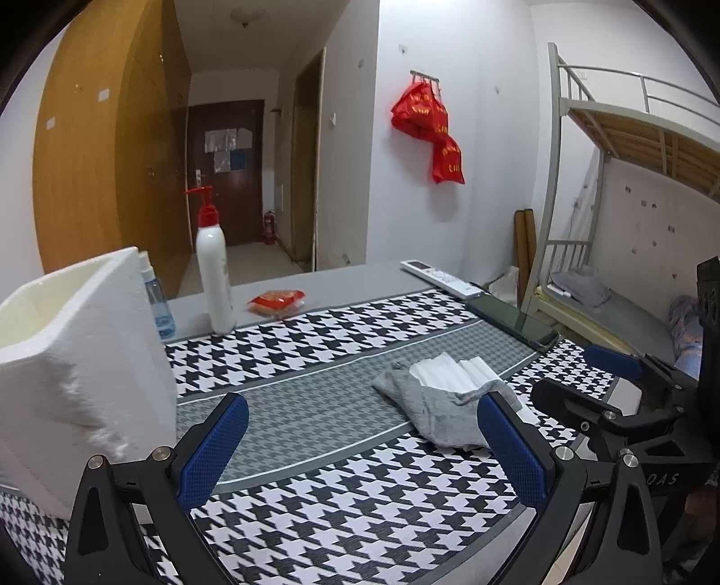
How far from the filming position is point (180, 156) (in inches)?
90.94

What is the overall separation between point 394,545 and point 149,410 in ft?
0.662

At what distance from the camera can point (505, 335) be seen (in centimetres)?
37.8

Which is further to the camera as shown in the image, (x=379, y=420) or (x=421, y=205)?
(x=421, y=205)

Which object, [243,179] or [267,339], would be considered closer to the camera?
[267,339]

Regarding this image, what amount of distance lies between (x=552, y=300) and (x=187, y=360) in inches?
60.56

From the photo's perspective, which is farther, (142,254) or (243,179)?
(243,179)

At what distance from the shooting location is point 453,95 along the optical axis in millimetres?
1207

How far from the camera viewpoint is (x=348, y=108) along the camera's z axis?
1.300 metres

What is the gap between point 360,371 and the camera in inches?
12.03

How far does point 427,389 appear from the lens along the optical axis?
272mm

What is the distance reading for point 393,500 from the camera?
173mm

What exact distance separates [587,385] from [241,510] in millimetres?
415

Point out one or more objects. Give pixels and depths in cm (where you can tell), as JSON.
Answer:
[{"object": "grey sock", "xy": [431, 405], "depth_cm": 24.6}, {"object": "white foam box", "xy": [76, 360]}, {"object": "bunk bed", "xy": [637, 144]}]

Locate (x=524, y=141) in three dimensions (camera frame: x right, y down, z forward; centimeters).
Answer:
(130.0, -137.5, 161.6)

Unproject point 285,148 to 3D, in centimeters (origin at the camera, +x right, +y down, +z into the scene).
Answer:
(-85.7, -183.2, 259.8)

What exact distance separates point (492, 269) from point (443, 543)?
7.227 ft

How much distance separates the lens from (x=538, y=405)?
0.117m
